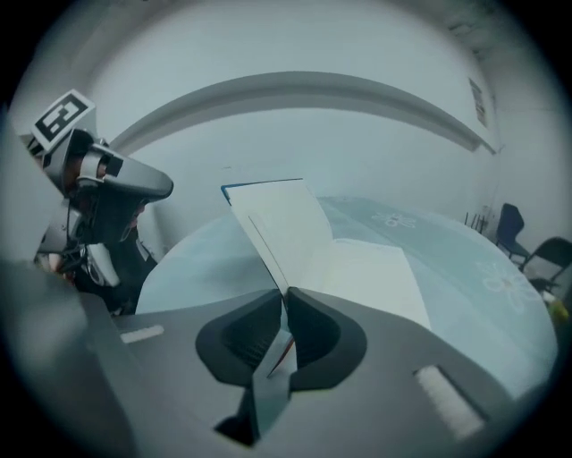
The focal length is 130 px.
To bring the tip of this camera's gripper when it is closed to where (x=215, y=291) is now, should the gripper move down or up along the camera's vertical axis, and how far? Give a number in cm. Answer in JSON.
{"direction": "down", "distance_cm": 4.6}

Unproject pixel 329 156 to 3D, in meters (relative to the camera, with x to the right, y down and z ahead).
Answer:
(0.274, -0.439, 0.786)

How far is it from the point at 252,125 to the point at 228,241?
77.4 cm

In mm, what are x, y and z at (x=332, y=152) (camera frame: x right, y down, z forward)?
(297, -468, 775)

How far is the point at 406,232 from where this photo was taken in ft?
0.973

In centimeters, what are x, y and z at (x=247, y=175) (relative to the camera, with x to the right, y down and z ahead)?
(-25.6, -32.7, 83.1)

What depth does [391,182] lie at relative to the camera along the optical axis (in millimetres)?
828

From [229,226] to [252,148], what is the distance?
0.597 m

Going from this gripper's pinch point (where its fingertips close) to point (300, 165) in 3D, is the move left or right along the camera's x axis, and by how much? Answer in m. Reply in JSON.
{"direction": "right", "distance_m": 0.098}

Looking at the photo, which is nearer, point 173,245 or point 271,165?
point 271,165

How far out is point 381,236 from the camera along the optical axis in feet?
0.963

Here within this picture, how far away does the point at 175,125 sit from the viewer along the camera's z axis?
2.244ft

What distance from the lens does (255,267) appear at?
23.6 centimetres

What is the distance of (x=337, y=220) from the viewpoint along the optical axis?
417mm

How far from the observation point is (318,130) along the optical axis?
2.392 feet

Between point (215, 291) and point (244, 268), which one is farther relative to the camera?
point (244, 268)

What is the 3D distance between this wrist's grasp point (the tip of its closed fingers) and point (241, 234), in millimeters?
293

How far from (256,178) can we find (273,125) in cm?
35.1

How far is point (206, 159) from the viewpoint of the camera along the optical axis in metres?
0.789

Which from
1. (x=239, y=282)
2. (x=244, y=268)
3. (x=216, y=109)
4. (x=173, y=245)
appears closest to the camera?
(x=239, y=282)

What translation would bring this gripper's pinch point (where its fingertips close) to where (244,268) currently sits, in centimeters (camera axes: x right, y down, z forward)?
(-6.9, 2.5, 12.6)

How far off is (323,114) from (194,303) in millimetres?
1038

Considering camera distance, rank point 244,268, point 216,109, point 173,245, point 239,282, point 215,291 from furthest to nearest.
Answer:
1. point 173,245
2. point 216,109
3. point 244,268
4. point 239,282
5. point 215,291

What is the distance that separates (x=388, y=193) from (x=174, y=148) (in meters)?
1.625

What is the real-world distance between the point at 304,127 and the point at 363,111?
17.10 inches

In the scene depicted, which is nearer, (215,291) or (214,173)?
(215,291)

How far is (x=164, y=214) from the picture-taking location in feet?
3.031
